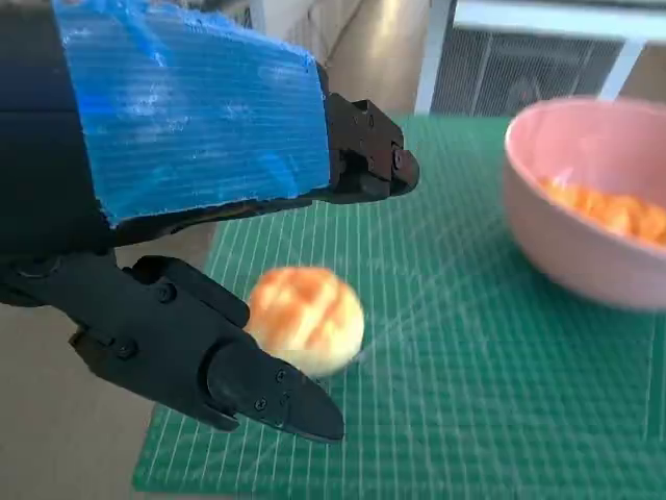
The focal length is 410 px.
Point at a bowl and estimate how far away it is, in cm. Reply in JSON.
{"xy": [582, 251], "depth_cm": 23.9}
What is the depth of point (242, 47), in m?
0.07
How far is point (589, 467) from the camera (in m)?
0.23
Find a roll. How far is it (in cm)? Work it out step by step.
Location: (307, 319)
Edges: (254, 286), (361, 346)
Apparent size = √((361 − 254)² + (346 − 286)²) = 123 px
True size ≈ 7.7 cm
Distance = focal length × true size ÷ apparent size = 410 × 7.7 ÷ 123 = 25.7 cm
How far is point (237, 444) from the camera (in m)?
0.24
